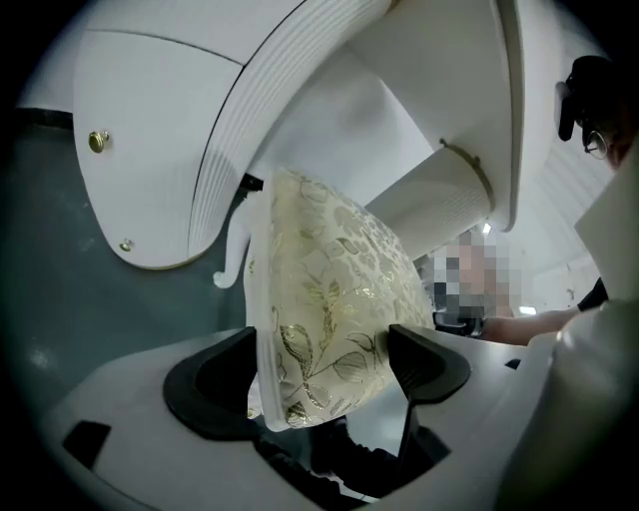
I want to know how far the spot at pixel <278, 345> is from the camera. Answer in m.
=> Estimated at 0.074 m.
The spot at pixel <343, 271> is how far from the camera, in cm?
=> 11.0 cm.
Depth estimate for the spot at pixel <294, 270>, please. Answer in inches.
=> Close to 3.8 in.
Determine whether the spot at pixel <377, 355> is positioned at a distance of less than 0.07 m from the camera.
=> no
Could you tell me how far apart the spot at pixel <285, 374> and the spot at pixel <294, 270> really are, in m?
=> roughly 0.062 m
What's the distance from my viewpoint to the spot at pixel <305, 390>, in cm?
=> Around 6.6 cm.
